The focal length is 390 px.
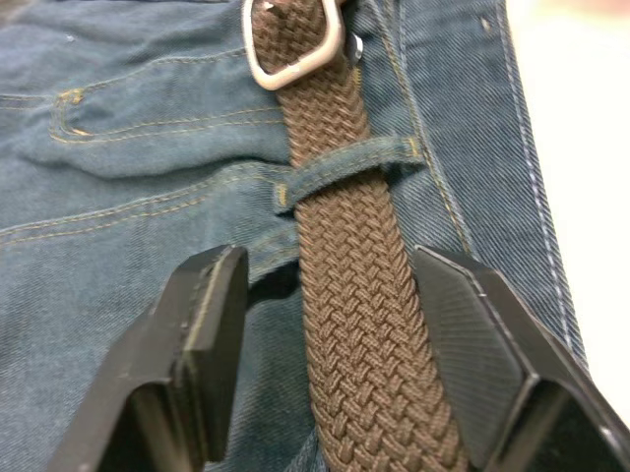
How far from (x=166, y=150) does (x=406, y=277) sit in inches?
4.99

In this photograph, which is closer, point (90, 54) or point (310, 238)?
point (310, 238)

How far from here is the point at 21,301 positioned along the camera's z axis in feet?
0.537

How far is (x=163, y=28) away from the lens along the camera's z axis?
222mm

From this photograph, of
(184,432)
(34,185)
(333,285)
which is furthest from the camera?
(34,185)

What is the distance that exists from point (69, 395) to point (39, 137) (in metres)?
0.143

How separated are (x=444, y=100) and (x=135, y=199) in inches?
5.25

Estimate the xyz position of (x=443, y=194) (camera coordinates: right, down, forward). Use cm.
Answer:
(4.1, -1.3, 12.3)

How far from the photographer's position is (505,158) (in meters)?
0.129

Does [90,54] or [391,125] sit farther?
[90,54]

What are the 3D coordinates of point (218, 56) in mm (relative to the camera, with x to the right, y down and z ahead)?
(-45, -85, 186)

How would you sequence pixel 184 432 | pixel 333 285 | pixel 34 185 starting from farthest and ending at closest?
pixel 34 185, pixel 333 285, pixel 184 432

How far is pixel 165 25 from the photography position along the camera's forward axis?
0.731ft

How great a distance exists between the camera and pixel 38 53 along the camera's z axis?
0.832 ft

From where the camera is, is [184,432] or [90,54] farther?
[90,54]

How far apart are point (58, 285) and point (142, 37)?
0.149 meters

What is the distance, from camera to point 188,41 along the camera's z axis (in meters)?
0.204

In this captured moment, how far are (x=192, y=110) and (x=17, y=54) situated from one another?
6.86 inches

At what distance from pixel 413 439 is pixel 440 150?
0.302ft

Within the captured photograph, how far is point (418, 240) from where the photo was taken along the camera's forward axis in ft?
0.381

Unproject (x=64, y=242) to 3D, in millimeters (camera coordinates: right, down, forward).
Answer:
(-110, 3, 172)

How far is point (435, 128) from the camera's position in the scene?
0.138m

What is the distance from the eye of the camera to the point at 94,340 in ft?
0.476
